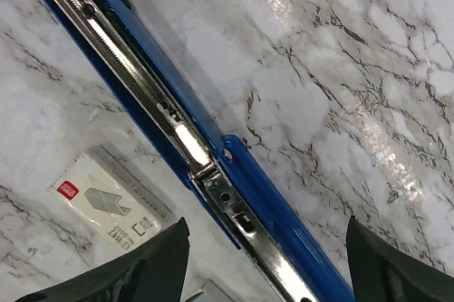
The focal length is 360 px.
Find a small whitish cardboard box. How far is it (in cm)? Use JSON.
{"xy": [96, 187], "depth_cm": 17.7}
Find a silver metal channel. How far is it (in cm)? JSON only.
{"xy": [91, 20], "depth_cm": 14.2}
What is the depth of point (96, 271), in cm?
9.4
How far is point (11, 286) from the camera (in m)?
0.216
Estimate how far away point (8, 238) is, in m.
0.205
